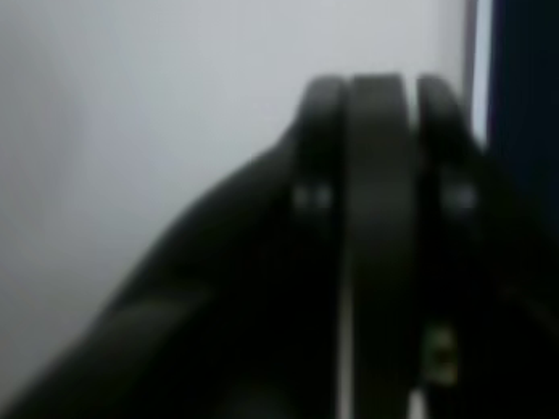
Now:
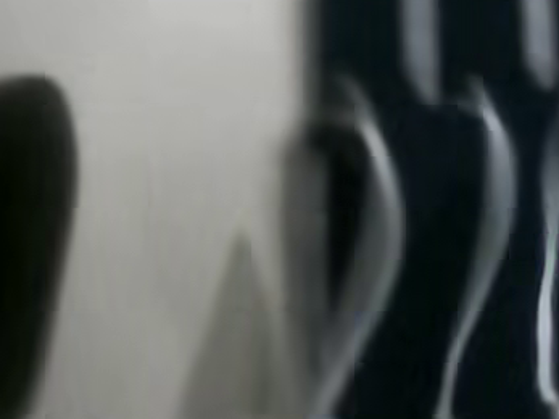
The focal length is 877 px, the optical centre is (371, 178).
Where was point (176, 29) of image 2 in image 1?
out of view
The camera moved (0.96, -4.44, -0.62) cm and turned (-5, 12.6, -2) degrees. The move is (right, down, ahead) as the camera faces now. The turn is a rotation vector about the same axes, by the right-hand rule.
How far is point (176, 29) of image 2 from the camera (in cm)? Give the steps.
In image 1: out of view, so can't triangulate
Depth by eye ≈ 19.1 cm
